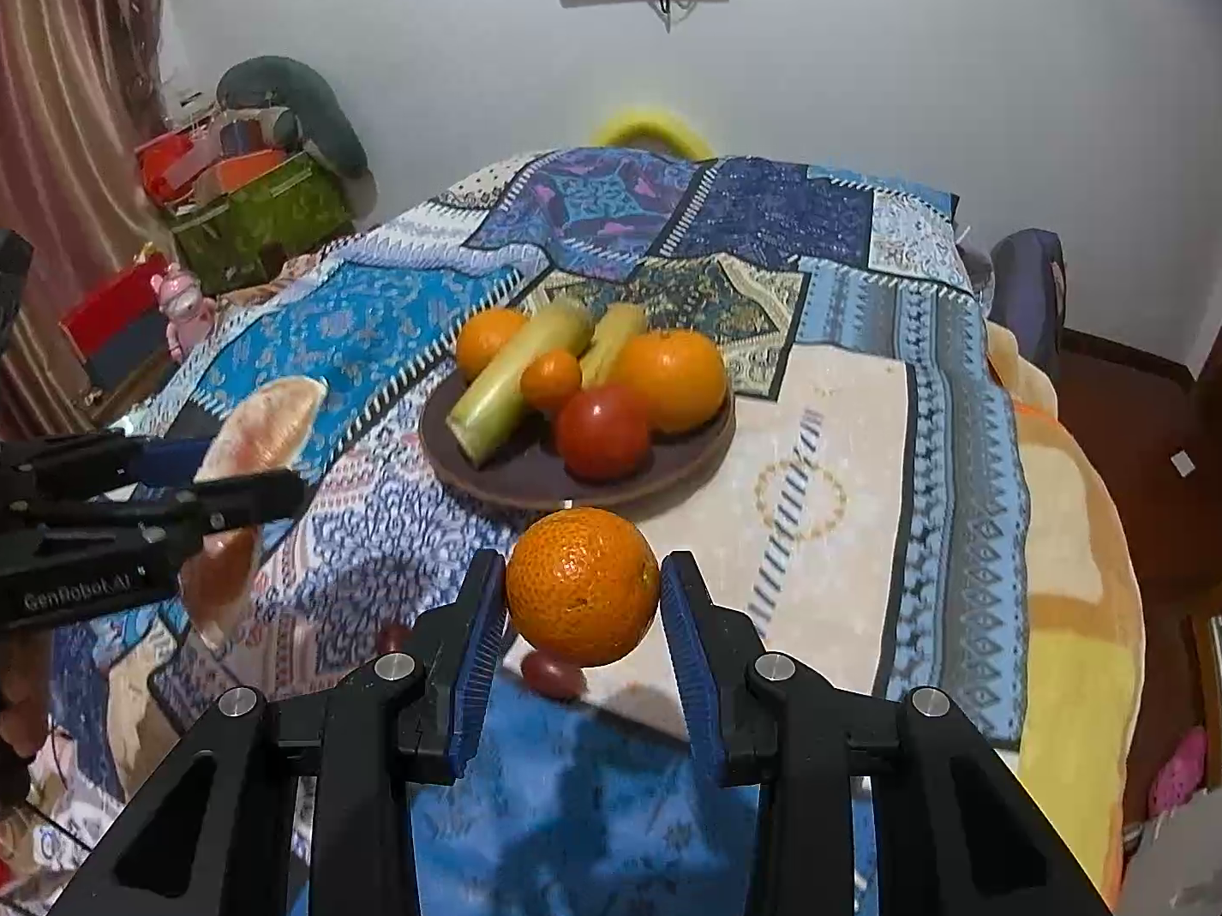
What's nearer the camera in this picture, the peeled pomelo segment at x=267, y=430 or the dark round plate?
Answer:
the peeled pomelo segment
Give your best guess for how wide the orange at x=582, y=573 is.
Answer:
around 0.035 m
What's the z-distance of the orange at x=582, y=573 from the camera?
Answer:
around 0.111 m
